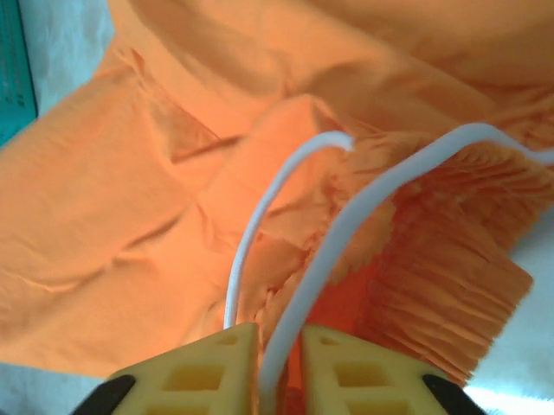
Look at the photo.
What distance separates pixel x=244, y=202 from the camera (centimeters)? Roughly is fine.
21
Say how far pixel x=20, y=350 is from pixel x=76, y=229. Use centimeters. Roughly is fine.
13
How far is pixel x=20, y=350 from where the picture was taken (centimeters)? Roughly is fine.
32
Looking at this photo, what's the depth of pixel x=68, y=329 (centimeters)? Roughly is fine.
31
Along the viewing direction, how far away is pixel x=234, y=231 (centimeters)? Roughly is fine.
23
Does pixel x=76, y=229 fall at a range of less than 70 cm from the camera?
yes
